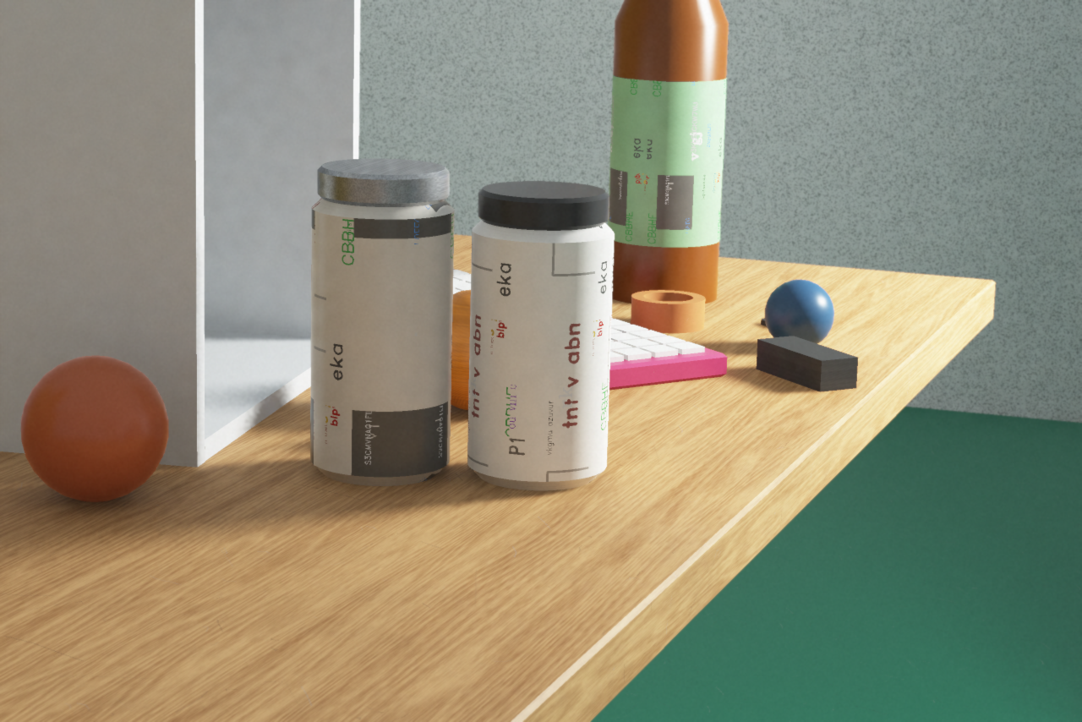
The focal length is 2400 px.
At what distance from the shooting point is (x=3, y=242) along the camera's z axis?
116.3 centimetres

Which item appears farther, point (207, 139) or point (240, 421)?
point (207, 139)

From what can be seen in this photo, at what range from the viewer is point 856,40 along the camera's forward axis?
174.99 inches

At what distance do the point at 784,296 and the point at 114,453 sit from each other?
1.720 ft

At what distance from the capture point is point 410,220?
1.111 meters

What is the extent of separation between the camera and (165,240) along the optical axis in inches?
45.10

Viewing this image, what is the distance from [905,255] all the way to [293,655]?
369.0cm

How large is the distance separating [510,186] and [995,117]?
11.087ft

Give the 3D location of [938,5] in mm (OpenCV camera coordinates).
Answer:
(727, -650, 4388)

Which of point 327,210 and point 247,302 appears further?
point 247,302

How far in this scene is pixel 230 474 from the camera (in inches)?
45.42

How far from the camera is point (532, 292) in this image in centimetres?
111.4

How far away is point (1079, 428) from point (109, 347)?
11.373ft

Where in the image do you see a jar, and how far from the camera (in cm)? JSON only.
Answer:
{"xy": [381, 321], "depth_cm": 111.7}

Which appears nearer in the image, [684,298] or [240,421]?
[240,421]

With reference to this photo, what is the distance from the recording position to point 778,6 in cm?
447.6

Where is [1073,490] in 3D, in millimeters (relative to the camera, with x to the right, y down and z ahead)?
(882, 215, 3975)

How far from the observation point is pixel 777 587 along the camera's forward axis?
3.413 m
